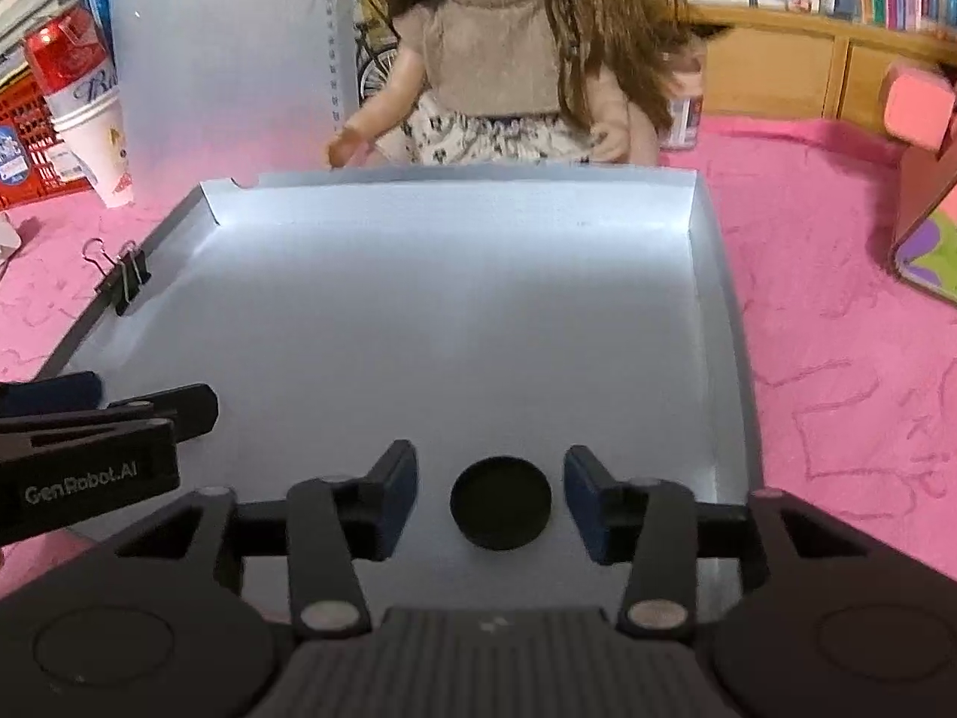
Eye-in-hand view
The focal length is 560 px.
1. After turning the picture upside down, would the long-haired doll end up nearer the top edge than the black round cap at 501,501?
no
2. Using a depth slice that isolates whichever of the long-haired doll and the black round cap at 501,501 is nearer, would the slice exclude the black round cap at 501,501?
no
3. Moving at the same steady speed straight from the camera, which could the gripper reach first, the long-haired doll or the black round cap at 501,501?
the black round cap
